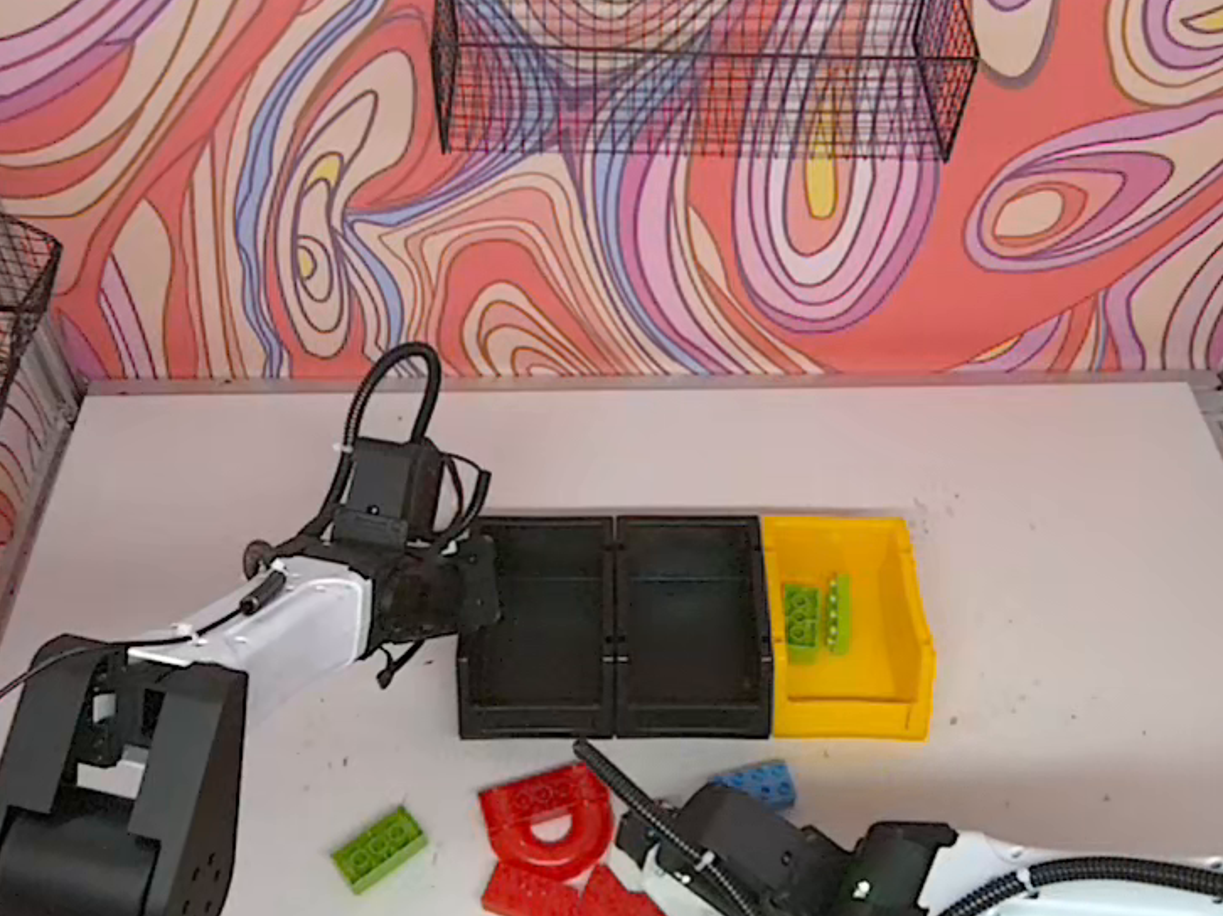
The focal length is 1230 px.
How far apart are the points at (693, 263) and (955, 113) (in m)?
0.382
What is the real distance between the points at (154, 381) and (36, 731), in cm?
81.0
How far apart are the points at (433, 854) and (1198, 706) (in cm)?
62.7
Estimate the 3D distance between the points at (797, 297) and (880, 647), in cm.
37.5
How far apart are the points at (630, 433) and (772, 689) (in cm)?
39.7
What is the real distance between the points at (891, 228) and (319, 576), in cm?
70.3
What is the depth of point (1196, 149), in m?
1.097
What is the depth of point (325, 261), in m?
1.171
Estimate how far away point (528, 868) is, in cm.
90.0
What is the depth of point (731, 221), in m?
1.148
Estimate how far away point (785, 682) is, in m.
0.944
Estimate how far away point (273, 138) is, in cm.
107.8
